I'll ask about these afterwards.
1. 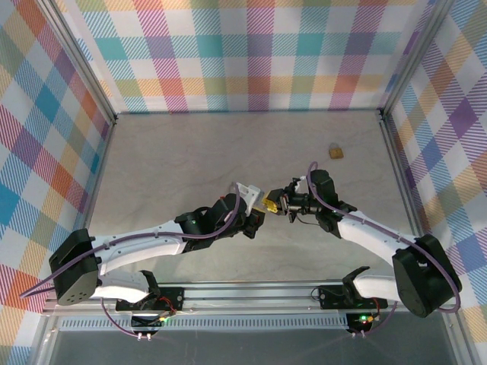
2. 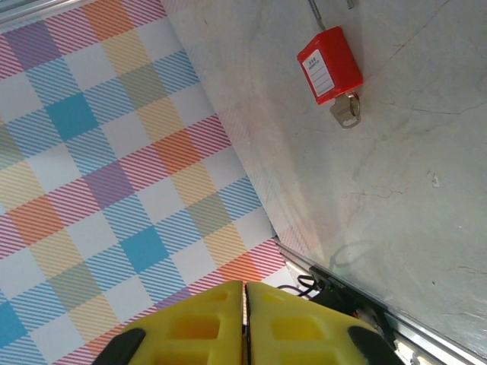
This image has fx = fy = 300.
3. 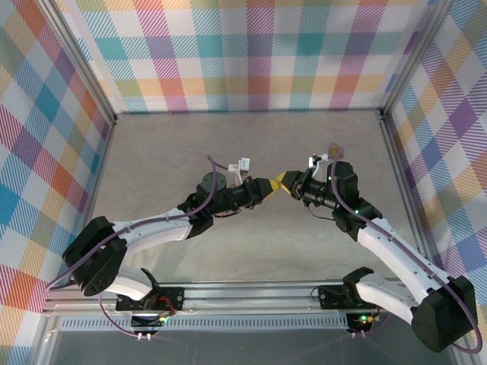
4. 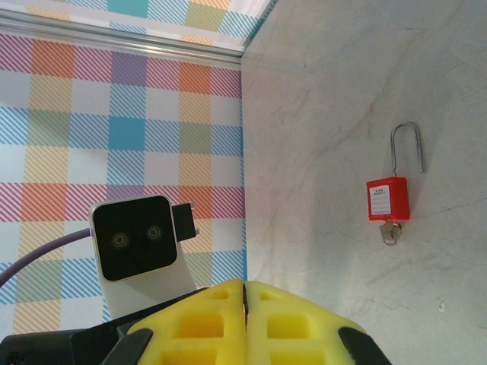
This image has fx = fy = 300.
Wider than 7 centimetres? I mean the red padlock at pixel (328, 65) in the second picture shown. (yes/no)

No.

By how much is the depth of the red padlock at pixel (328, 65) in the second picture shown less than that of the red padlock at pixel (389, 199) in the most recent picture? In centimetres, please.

9.6 centimetres.

